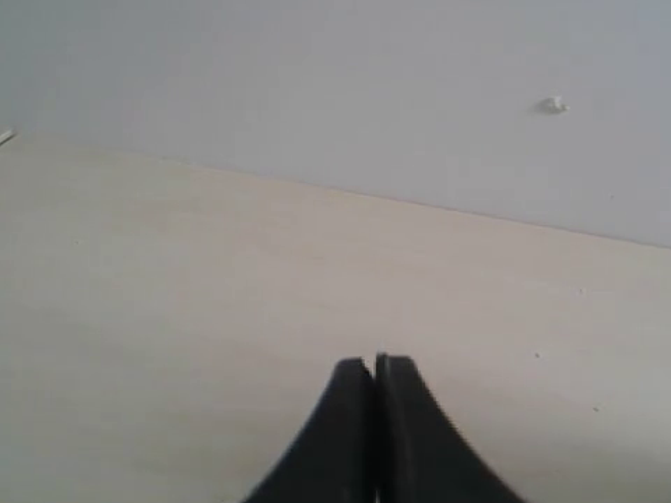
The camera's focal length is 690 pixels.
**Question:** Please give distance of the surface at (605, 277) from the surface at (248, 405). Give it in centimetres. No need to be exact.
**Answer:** around 36 cm

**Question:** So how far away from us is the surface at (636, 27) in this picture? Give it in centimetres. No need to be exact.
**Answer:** around 57 cm

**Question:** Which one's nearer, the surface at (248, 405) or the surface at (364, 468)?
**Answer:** the surface at (364, 468)

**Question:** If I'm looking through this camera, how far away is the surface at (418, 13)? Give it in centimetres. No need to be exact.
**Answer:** around 59 cm

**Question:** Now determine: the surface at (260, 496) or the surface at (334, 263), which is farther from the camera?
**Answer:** the surface at (334, 263)

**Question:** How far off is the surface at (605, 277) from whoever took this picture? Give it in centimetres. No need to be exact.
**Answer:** around 62 cm

